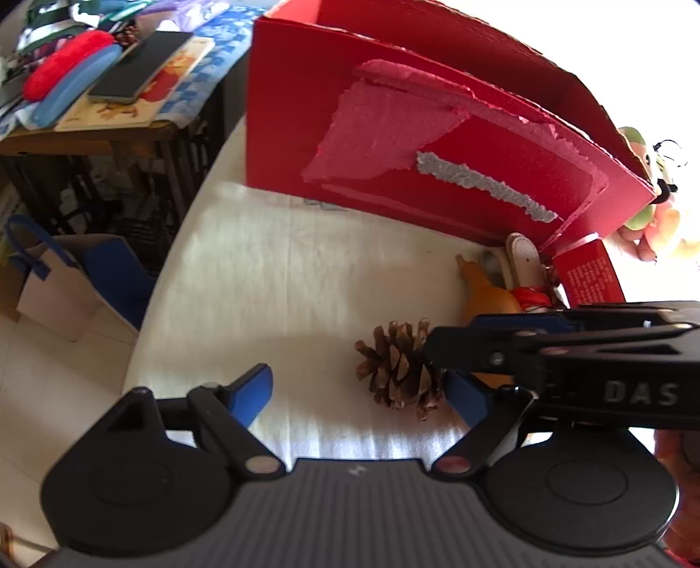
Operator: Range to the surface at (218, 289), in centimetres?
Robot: 18.4 centimetres
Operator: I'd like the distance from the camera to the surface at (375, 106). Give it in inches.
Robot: 6.0 inches
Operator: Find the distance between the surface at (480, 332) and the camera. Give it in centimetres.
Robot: 11.9 centimetres
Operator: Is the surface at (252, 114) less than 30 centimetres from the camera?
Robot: yes
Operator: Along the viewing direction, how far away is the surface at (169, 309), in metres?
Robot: 0.170 metres
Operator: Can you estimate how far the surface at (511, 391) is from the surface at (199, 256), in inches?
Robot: 7.3 inches
